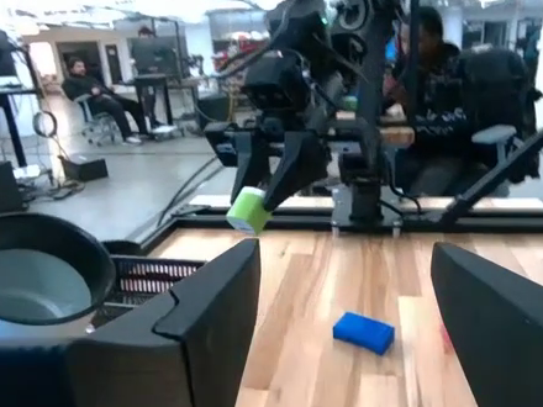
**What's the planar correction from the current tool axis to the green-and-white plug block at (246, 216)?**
left by 73mm and down by 83mm

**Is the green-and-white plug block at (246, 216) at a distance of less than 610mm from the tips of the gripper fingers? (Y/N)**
Y

